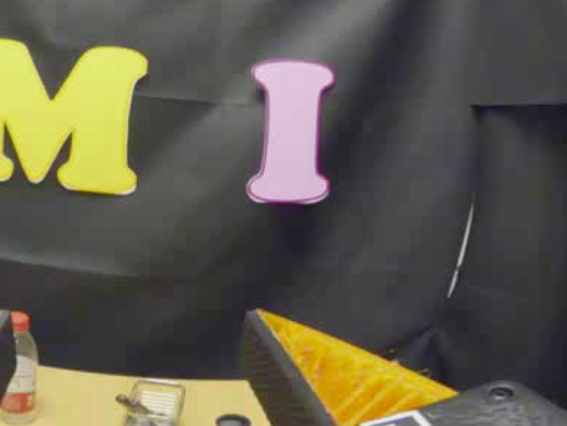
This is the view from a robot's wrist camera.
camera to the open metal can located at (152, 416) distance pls 588 mm or so.
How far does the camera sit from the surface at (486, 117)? Around 945 mm.
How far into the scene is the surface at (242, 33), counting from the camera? Approximately 834 mm.
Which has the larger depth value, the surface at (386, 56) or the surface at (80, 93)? The surface at (386, 56) is the more distant one.
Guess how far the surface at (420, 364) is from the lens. Around 1058 mm.
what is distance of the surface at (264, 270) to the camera Around 956 mm.
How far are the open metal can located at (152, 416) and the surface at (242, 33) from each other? They're about 764 mm apart.
